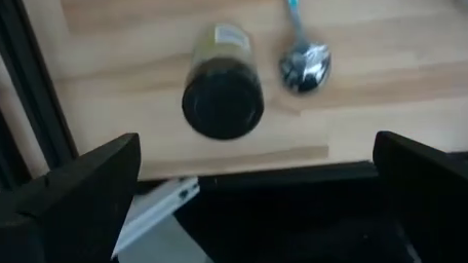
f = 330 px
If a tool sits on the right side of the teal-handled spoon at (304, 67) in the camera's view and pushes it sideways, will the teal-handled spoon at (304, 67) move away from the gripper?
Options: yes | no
no

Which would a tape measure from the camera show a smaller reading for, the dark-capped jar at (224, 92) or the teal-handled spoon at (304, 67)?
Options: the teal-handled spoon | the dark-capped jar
the dark-capped jar

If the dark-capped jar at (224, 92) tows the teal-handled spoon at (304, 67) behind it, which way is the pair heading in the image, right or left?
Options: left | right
left

